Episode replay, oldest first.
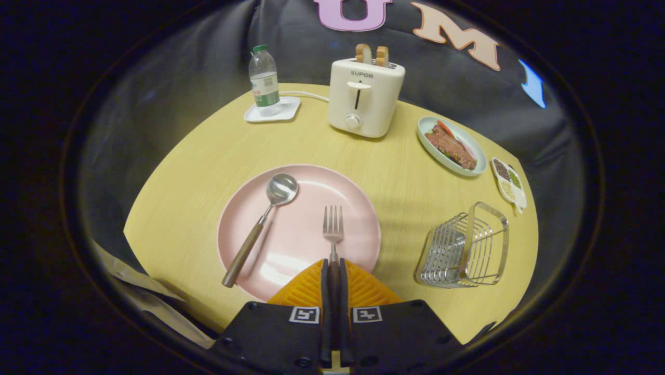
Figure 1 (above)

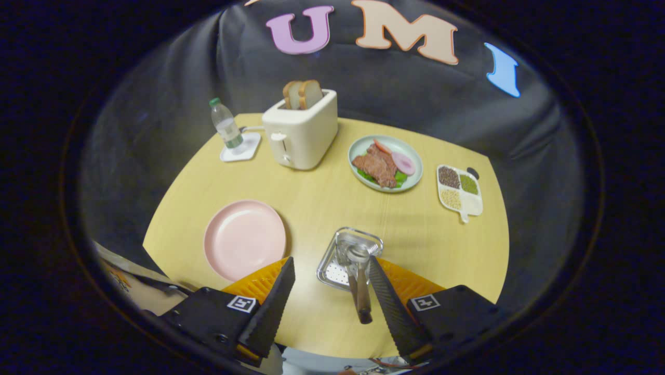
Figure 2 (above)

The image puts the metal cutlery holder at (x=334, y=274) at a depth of 29 centimetres.
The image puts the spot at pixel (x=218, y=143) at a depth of 56 centimetres.
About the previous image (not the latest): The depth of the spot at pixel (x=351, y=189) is 24 centimetres.
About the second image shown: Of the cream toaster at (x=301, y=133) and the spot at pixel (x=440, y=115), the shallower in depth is the cream toaster at (x=301, y=133).
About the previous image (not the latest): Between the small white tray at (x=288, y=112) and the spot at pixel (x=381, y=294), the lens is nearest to the spot at pixel (x=381, y=294).
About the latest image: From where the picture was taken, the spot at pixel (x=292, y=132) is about 33 centimetres away.
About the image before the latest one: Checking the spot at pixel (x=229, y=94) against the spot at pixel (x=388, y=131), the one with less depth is the spot at pixel (x=388, y=131).
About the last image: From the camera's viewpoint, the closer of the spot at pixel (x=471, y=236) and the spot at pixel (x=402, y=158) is the spot at pixel (x=471, y=236).
